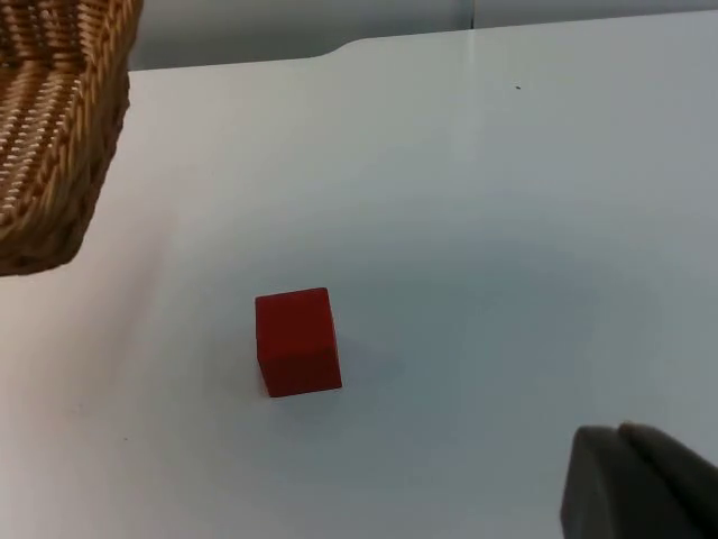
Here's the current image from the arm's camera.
- how far away is the cube seen at column 297, row 356 from the basket seen at column 63, row 47
A: 22 cm
B: 47 cm
C: 33 cm
- A
- From this photo, how wide is the cube? Round it.
- 5 cm.
- From where this photo was taken, how far away is the basket?
A: 170 cm
B: 39 cm
C: 82 cm
D: 354 cm
- B
